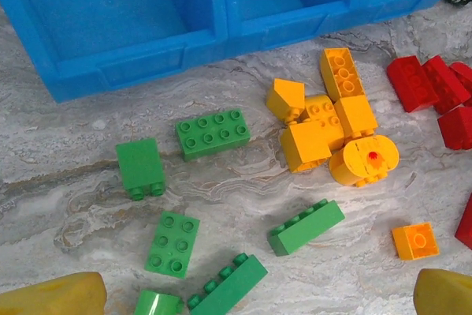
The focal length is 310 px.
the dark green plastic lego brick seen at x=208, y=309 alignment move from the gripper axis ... Left by 36 millimetres and down by 116 millimetres
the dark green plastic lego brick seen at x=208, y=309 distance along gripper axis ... 91 millimetres
